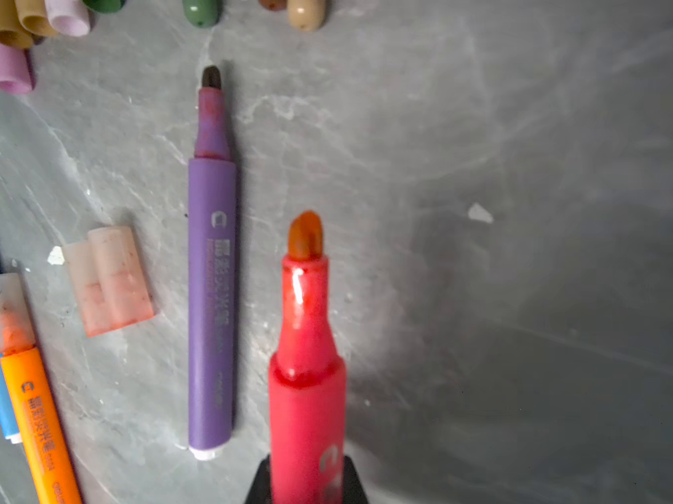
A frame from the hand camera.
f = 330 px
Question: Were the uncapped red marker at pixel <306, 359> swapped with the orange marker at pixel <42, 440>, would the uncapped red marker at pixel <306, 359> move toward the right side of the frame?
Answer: no

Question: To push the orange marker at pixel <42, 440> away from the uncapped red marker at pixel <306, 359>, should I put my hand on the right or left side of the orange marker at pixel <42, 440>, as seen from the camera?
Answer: right

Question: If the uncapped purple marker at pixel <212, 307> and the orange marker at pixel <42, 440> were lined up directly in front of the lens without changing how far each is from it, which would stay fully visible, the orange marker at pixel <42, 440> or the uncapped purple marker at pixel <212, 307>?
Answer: the uncapped purple marker

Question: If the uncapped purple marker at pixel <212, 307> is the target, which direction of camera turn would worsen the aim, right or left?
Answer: right

